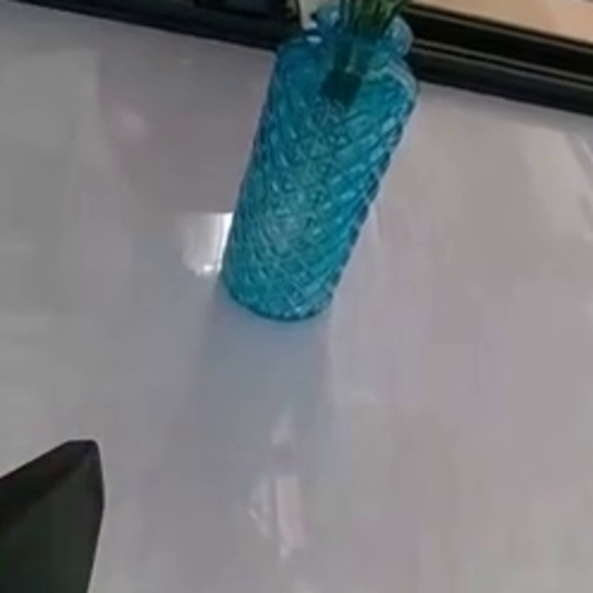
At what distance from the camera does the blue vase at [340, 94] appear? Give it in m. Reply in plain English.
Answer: Measured from the camera, the blue vase at [340, 94] is 0.284 meters away.
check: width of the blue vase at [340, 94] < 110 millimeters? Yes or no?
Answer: yes
